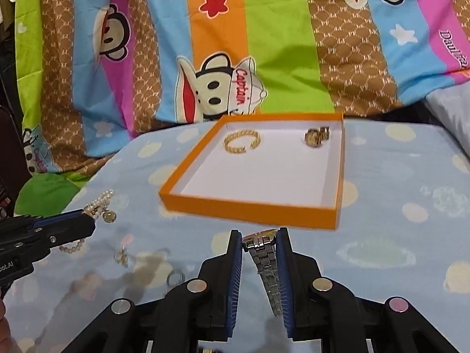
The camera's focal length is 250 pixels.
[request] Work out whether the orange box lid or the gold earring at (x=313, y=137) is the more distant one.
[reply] The gold earring
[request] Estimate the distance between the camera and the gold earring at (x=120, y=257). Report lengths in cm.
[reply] 25.4 cm
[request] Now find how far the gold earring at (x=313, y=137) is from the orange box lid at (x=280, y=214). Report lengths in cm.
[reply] 15.2 cm
